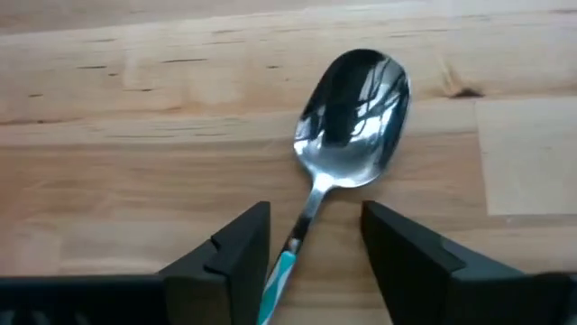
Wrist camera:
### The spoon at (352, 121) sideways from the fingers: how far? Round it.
1 centimeter to the right

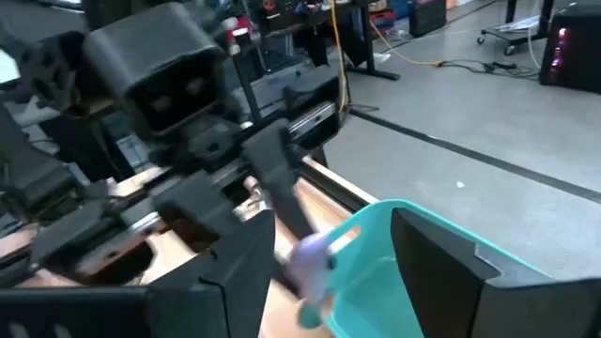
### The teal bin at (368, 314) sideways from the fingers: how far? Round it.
5 centimeters to the right

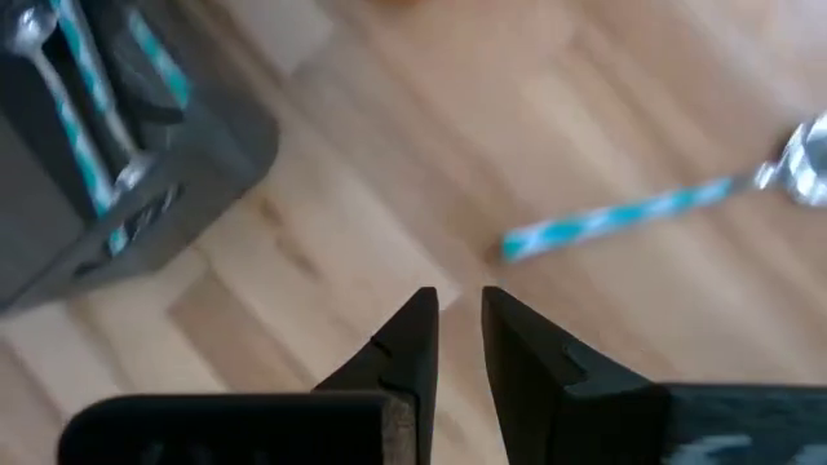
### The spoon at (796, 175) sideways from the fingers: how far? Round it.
15 centimeters to the right

